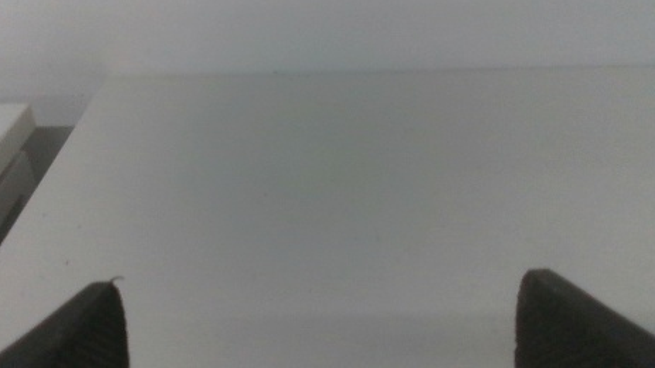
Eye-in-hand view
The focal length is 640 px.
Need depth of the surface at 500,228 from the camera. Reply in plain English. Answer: Looks like 43.2 cm.
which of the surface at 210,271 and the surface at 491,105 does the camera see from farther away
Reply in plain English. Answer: I'd go with the surface at 491,105.
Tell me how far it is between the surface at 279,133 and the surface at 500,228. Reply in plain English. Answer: Estimated: 20.0 cm.
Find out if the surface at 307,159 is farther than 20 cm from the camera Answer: yep
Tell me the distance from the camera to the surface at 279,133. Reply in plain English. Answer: The depth is 53.6 cm.
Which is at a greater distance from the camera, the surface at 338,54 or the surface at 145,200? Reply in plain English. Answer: The surface at 338,54 is the more distant one.
